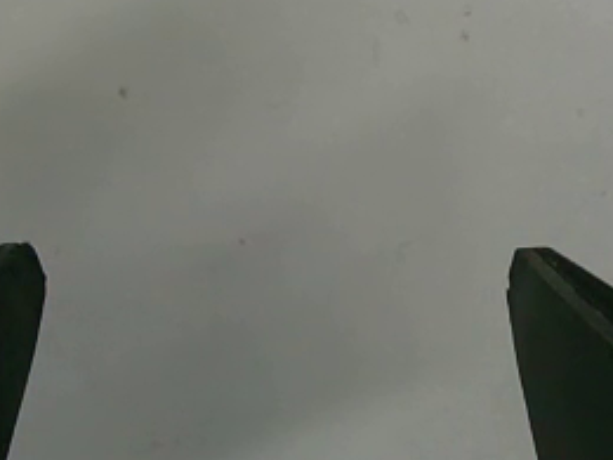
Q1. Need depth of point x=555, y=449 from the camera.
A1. The camera is 126 mm from point x=555, y=449.

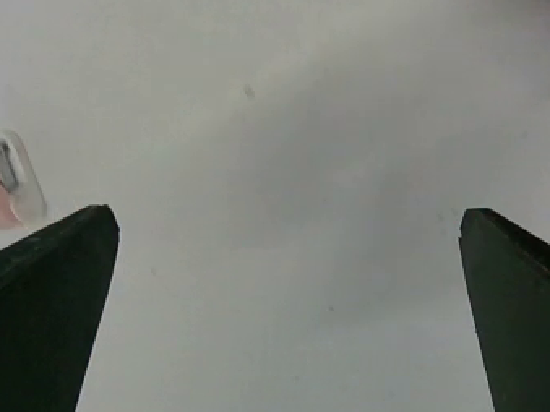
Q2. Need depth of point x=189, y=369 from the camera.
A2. The camera is 431 mm from point x=189, y=369.

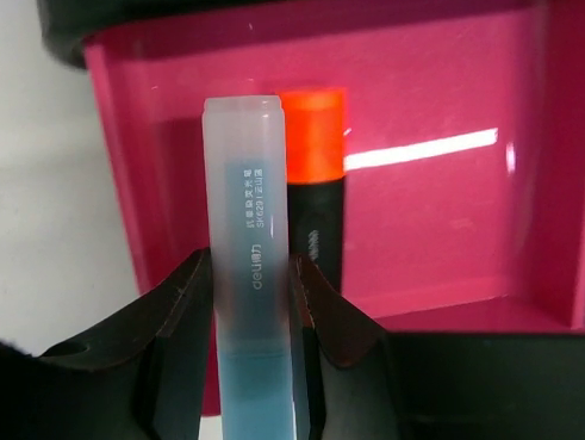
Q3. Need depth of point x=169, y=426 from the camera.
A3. The camera is 85 mm from point x=169, y=426.

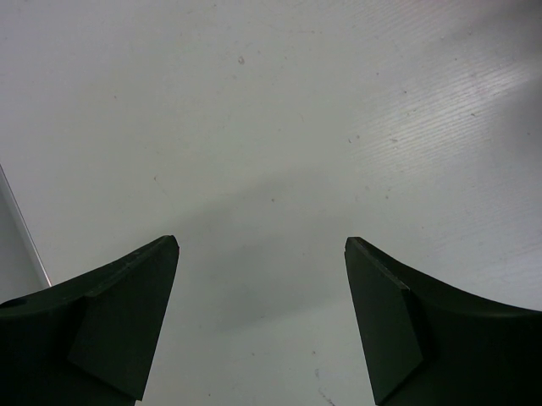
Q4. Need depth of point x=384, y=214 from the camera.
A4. The camera is 289 mm from point x=384, y=214.

